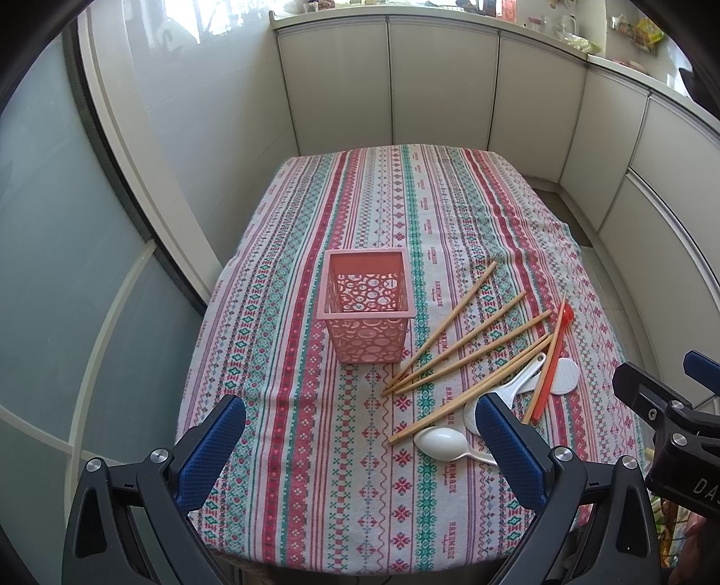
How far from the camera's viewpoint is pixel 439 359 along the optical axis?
29.2 centimetres

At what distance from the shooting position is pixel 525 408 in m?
0.25

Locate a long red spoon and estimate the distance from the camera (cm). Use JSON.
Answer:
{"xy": [549, 377], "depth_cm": 26.5}

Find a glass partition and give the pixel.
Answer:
(59,279)

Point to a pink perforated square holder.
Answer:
(366,310)

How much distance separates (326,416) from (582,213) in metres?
1.27

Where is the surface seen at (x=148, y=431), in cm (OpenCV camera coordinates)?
(-26.1, 14.1, 24.4)

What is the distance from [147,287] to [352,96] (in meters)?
0.99

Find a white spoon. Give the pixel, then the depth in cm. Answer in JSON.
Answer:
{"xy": [443, 443], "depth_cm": 23.0}

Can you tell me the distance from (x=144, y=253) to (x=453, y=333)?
1.265 ft

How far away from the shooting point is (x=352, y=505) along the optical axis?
21.6cm

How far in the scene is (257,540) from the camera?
0.19 m

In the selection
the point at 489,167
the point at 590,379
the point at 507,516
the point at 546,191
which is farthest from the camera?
the point at 546,191

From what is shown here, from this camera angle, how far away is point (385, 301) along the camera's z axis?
0.986ft

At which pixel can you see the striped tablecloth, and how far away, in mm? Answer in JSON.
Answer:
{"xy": [341, 485], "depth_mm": 228}

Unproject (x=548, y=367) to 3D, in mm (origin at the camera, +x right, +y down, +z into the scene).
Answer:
(217, 60, 266)

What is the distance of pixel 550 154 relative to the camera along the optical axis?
85.0 centimetres

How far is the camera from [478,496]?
210 mm

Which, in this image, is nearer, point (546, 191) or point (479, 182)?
point (479, 182)

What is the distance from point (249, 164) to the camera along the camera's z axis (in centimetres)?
66.0

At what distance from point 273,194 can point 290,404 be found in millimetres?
437

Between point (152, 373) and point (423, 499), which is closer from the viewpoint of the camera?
point (423, 499)
